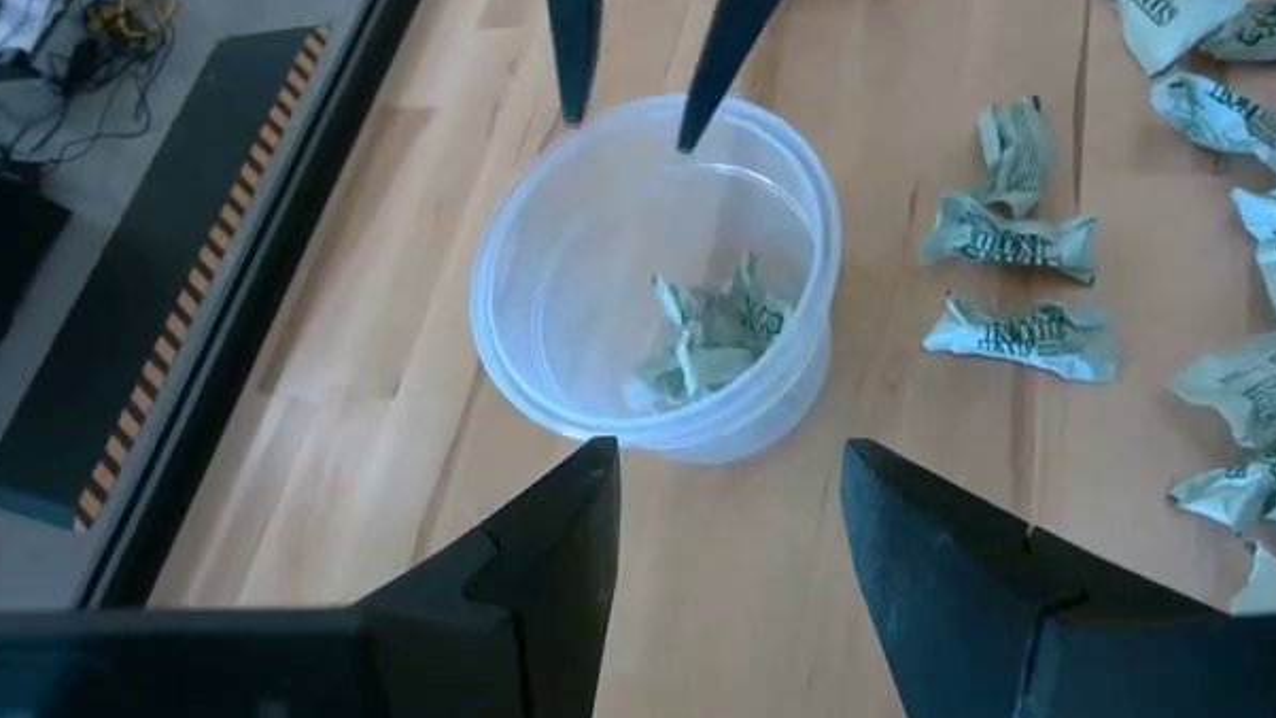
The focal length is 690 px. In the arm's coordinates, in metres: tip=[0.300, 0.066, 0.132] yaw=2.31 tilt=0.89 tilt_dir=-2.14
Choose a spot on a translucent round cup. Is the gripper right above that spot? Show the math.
Translucent round cup: pixel (625, 211)
Where the gripper would land: (827, 593)
Offset right in the picture ≈ -0.046 m
Offset up in the picture ≈ 0.113 m
Picture right, in the arm's axes = (cos(yaw), sin(yaw)) = (cos(2.31), sin(2.31)) = (-0.674, 0.739)
Picture up, in the arm's axes = (-sin(yaw), cos(yaw)) = (-0.739, -0.674)
Move = offset right × picture right + offset up × picture up = -0.046 × (-0.674, 0.739) + 0.113 × (-0.739, -0.674) = (-0.053, -0.110) m
New position = tip + move = (0.300, 0.066) + (-0.053, -0.110) = (0.247, -0.044) m
Length of the move = √((-0.053)² + (-0.110)²) = 0.122 m
Lined up (within 0.02 m)? 0.122 ≥ 0.02, so no
